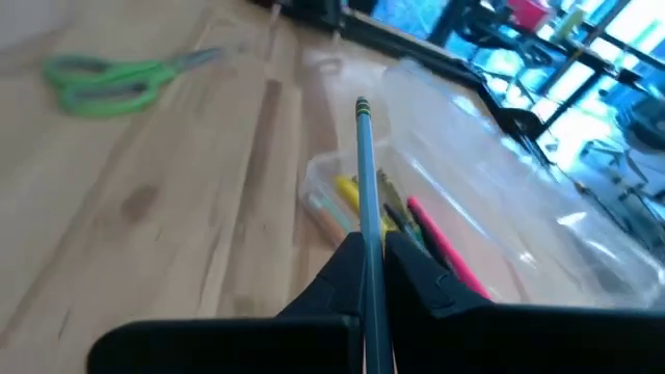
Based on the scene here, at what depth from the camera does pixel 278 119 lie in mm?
356

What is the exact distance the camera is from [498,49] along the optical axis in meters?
3.023

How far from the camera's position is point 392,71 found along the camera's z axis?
0.576 metres

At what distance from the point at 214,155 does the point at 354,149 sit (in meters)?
0.152

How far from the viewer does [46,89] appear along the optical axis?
26.1 cm

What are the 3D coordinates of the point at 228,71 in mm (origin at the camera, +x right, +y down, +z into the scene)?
(-126, -131, 379)

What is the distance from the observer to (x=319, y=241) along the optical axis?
0.269m

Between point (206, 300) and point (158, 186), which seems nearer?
point (206, 300)

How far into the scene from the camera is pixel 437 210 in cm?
35.9

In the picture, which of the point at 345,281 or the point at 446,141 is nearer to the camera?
the point at 345,281

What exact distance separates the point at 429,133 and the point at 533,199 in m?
0.168

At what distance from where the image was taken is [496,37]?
9.358 feet

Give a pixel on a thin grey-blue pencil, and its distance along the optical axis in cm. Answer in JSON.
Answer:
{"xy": [366, 197], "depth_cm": 11.6}

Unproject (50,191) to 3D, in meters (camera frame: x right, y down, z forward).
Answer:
(-0.182, 0.003, 0.210)

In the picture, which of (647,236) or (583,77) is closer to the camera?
(647,236)

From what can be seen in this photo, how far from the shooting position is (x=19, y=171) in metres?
0.210

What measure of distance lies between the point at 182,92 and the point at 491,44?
3.199m

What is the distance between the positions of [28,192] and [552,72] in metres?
3.895
